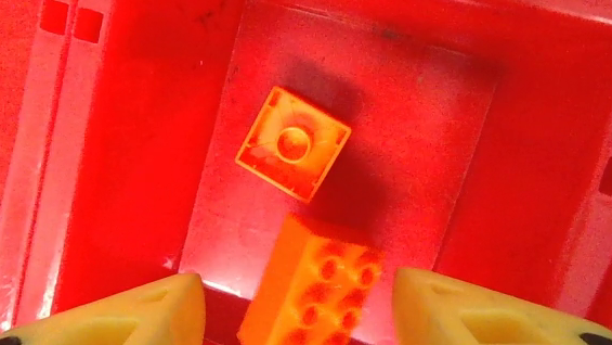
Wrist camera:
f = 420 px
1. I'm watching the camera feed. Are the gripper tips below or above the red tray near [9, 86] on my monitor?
Below.
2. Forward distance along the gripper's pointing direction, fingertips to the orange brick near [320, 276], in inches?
Roughly 1.2 inches.
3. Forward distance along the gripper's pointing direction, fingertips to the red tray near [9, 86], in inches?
Roughly 4.3 inches.
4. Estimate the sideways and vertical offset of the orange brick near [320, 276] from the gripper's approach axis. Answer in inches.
Right by 0.3 inches and down by 1.0 inches.
